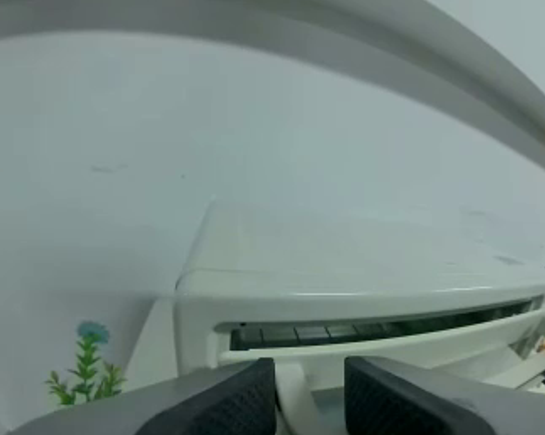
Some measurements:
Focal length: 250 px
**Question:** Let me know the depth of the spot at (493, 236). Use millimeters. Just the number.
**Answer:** 736

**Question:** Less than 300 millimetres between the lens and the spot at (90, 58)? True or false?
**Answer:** False

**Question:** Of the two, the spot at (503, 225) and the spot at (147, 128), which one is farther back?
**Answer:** spot at (503, 225)

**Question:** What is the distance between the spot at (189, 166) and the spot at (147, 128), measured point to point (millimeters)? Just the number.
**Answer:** 114

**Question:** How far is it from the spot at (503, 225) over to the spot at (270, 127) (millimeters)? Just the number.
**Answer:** 918

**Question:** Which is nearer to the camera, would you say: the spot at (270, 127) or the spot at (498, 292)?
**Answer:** spot at (498, 292)

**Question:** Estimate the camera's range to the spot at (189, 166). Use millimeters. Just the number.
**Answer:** 519

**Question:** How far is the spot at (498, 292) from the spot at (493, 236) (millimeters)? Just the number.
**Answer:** 865

